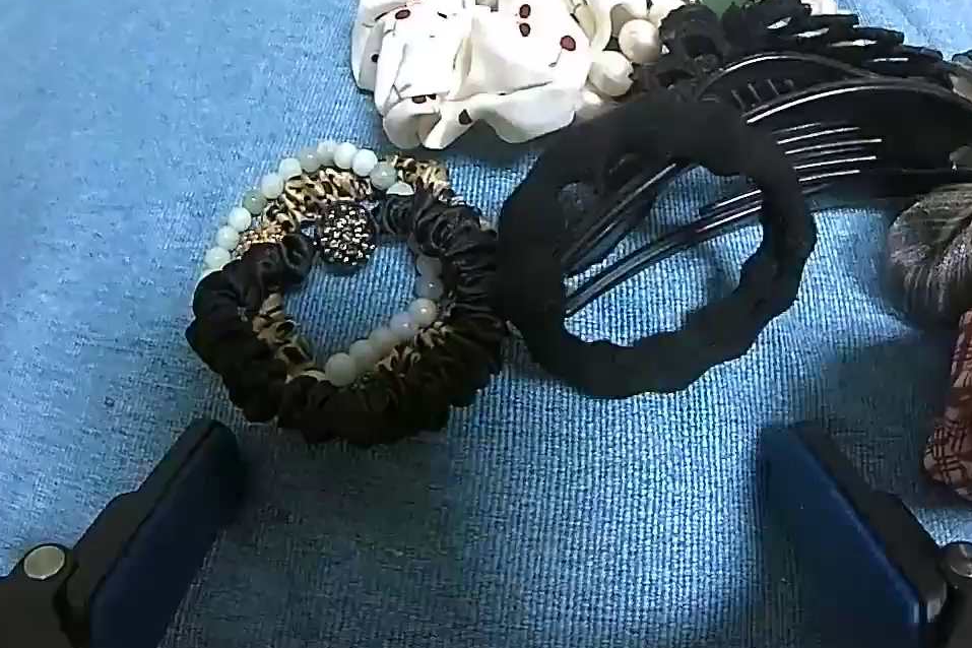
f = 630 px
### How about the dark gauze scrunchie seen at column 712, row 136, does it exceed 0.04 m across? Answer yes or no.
yes

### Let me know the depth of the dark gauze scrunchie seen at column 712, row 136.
~0.092 m

